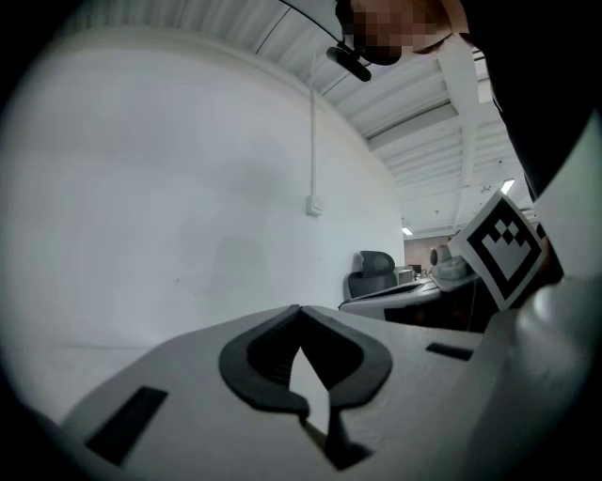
Depth of the point at (403,130) from the viewer? In inches, please.
Answer:
I'd estimate 49.7 inches.
Measure how far the point at (374,179) and the point at (403,130) are from each other. In inches, please.
Answer:
I get 30.4 inches.
How far from the camera would you say the point at (239,230) is? In inches, please.
Answer:
Close to 18.9 inches.
How far does the point at (262,113) sit from the point at (196,325)? In inches, please.
Answer:
Approximately 38.6 inches.
What's the straight distance from the point at (229,266) over to the point at (324,240)? In inches, please.
Answer:
That's roughly 19.6 inches.
Compare the depth of the point at (196,325) and the point at (324,240). Which is farther?
Answer:
The more distant is the point at (324,240).
